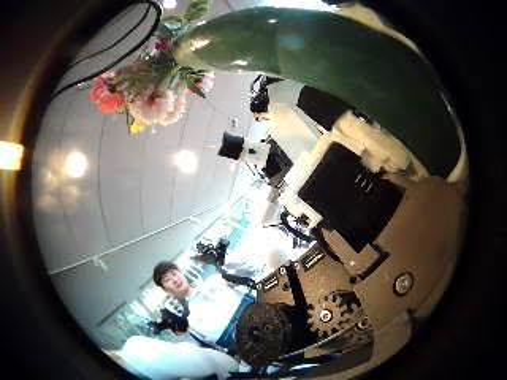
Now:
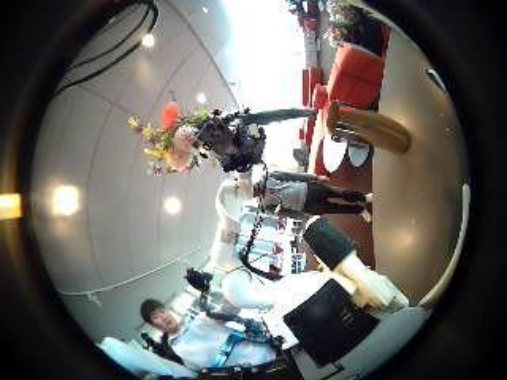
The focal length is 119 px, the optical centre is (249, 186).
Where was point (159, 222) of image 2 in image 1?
[173, 181]
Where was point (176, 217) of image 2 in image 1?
[191, 176]
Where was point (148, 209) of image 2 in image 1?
[163, 168]
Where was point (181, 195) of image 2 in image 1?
[197, 154]
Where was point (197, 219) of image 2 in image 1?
[210, 179]
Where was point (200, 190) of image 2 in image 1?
[216, 151]
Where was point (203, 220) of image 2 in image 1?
[216, 181]
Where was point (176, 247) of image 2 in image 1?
[189, 206]
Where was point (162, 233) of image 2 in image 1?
[176, 192]
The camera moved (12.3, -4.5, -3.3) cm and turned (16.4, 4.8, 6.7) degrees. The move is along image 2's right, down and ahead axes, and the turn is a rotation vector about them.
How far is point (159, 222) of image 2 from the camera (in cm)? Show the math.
In image 1: (173, 181)
Lens distortion: too large to triangulate
Depth ≈ 166.1 cm
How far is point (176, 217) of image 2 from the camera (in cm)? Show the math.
In image 1: (191, 176)
Lens distortion: too large to triangulate
Depth ≈ 205.3 cm
